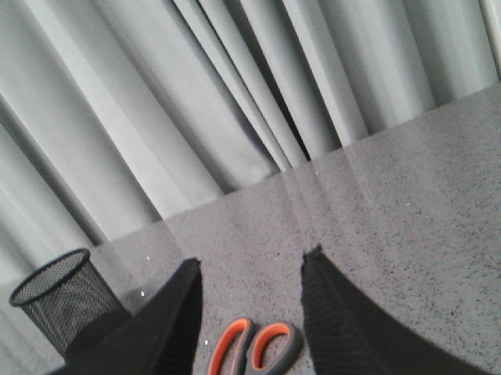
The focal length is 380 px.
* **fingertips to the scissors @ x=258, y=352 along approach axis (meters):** 0.141
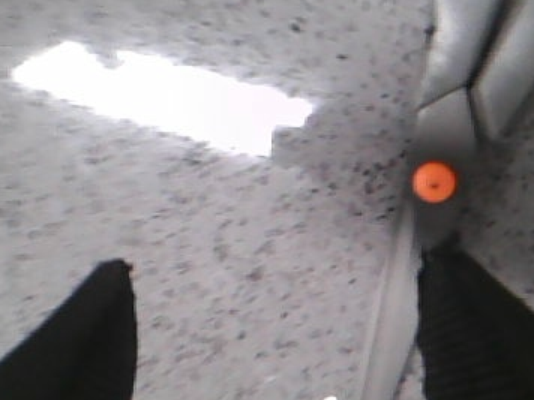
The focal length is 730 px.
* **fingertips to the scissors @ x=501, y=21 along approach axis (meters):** 0.072
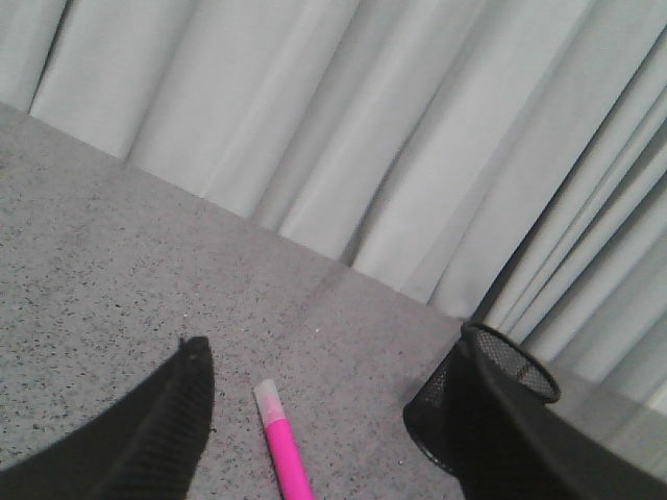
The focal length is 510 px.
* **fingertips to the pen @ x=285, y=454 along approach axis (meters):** 0.149
